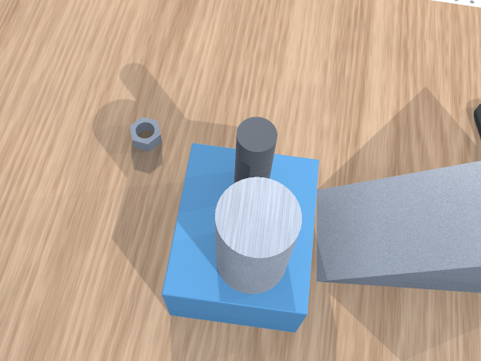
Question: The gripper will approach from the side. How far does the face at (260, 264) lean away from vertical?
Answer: 0 degrees

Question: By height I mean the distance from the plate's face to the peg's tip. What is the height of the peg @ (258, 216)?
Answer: 2 inches

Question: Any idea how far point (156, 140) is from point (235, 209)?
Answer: 6 inches

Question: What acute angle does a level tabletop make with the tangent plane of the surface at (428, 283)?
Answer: 90 degrees

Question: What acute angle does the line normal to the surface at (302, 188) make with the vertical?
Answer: 0 degrees

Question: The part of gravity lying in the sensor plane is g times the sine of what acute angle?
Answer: 26 degrees

